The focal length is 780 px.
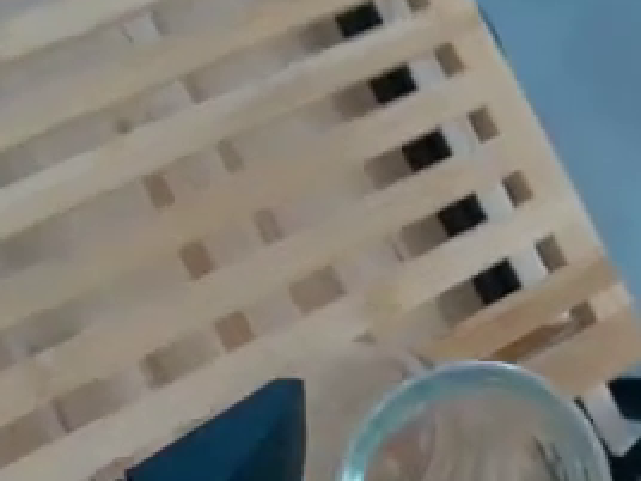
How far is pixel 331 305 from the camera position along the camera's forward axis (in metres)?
0.265

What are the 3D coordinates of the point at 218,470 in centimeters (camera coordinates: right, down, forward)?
(-1.0, 2.2, 7.6)

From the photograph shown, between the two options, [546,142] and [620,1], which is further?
[620,1]

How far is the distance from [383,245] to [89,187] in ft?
0.325

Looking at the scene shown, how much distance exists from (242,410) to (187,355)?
171 millimetres

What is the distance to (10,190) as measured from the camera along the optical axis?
26.3cm

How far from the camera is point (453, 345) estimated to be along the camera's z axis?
10.47 inches

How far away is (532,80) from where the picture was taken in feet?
4.527

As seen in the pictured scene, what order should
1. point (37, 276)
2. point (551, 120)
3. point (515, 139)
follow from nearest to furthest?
point (37, 276)
point (515, 139)
point (551, 120)

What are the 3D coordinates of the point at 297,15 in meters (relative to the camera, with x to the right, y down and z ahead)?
(-0.007, -0.080, 0.282)

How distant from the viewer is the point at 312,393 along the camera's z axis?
0.850 ft

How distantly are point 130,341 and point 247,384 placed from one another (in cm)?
4.0

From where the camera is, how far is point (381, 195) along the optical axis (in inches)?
10.75

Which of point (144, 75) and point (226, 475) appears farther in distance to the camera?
point (144, 75)

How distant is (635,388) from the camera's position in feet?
1.484

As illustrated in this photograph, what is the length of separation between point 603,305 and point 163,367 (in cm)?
15.6

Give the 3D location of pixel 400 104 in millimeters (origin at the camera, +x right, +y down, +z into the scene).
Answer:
(30, -49, 280)

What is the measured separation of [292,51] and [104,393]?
0.444 feet

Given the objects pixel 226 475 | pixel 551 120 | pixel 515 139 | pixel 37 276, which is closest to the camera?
pixel 226 475

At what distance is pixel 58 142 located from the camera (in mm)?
270

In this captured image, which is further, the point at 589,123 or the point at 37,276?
the point at 589,123

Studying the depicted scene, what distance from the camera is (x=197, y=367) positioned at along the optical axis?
0.259 metres

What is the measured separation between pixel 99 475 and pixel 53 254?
7.2 cm
